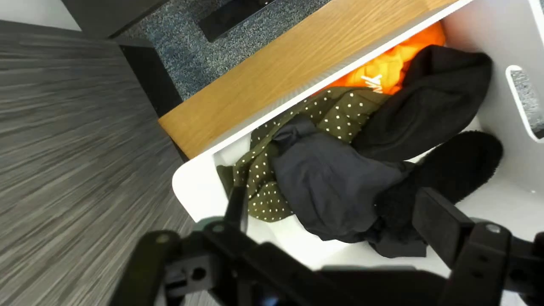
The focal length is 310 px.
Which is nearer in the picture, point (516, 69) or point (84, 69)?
point (516, 69)

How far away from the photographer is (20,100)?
479 mm

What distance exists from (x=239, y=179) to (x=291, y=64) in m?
0.179

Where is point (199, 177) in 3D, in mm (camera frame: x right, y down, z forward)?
(-90, 28, 383)

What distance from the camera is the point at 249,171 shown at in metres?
0.432

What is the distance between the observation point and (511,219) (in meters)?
0.411

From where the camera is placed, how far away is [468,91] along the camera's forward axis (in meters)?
0.369

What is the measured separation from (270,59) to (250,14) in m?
0.671

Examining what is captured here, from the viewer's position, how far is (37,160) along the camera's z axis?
0.467 meters

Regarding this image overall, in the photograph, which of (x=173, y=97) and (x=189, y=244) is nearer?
(x=189, y=244)

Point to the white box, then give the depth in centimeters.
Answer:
(193, 182), 36.3 centimeters

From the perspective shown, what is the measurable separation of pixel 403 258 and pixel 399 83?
253mm

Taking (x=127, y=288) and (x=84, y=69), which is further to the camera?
(x=84, y=69)

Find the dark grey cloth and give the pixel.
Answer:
(335, 178)

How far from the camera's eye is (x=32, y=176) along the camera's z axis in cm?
45.0

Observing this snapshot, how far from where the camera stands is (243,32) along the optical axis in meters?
1.078

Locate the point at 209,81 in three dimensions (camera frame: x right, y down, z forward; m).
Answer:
(-0.233, -0.267, 1.143)

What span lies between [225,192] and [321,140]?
0.499ft

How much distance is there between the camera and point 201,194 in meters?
0.372
